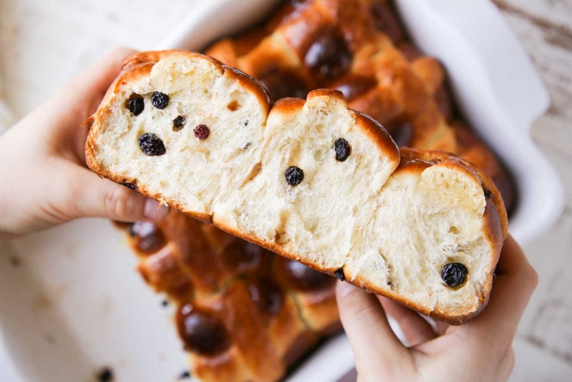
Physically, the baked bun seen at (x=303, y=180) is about 18.5 centimetres in length.
